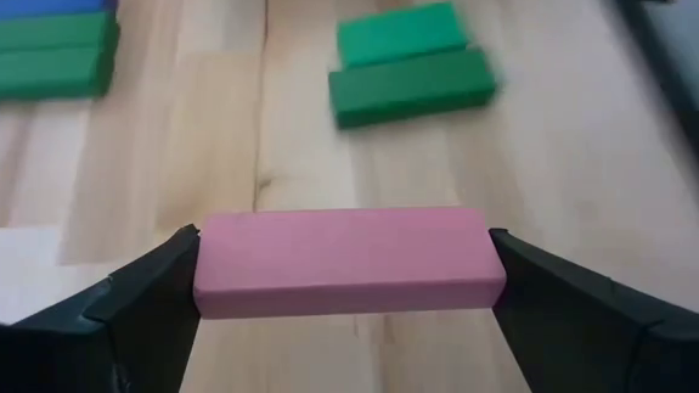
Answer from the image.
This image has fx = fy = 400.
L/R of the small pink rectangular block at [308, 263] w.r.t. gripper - Left.
